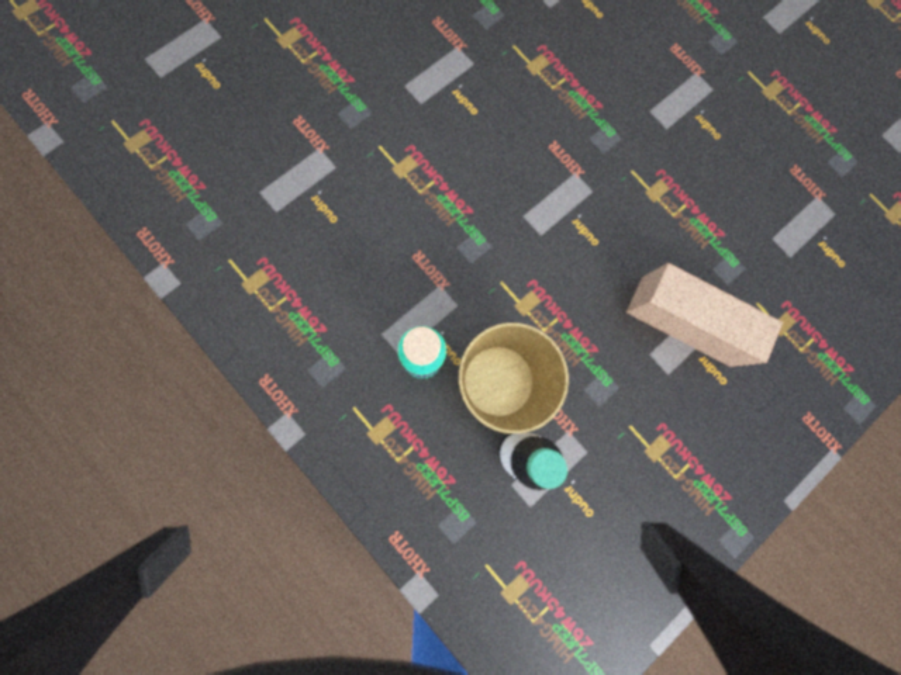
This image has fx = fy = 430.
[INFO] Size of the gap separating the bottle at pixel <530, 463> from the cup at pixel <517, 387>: 0.007 meters
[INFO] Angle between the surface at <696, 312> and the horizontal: 0°
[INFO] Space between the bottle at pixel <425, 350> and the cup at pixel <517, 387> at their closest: 0.016 meters
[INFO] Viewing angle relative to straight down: 9°
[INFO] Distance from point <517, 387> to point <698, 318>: 0.195 meters
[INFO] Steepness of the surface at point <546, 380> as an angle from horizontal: 82°
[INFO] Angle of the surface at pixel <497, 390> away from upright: 90°
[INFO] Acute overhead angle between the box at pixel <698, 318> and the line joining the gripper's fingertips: 28°
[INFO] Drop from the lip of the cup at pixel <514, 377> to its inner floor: 0.081 meters
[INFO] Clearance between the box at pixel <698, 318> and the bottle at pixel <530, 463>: 0.175 meters
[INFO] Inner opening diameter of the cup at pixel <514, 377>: 0.095 meters
